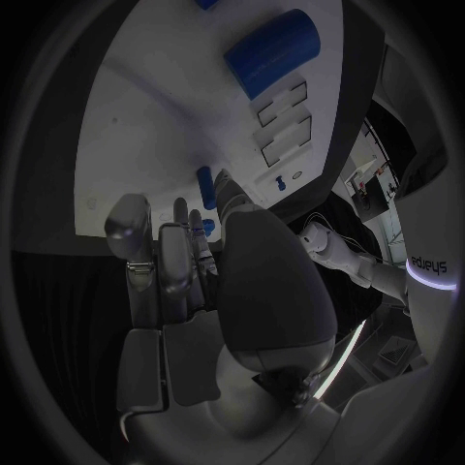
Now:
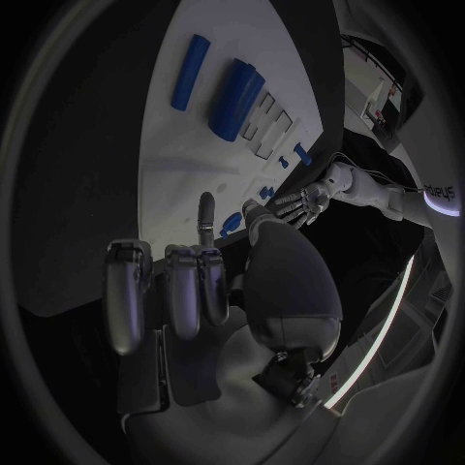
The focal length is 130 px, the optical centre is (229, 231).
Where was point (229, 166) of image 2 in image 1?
[223, 149]
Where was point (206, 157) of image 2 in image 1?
[201, 114]
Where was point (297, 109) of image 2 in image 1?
[315, 132]
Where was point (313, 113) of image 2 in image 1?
[323, 148]
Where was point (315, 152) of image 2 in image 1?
[305, 192]
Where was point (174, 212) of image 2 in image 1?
[130, 173]
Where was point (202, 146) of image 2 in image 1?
[202, 92]
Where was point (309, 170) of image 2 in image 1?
[293, 208]
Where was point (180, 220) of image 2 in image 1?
[136, 191]
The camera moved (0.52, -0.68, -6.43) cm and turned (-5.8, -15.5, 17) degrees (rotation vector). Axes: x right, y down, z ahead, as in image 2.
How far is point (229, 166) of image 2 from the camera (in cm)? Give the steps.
Same point in image 1: (223, 149)
Lens distortion: too large to triangulate
Depth by eye: about 19.3 cm
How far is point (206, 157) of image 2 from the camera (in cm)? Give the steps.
Same point in image 1: (201, 114)
Lens distortion: too large to triangulate
Depth by eye: about 15.5 cm
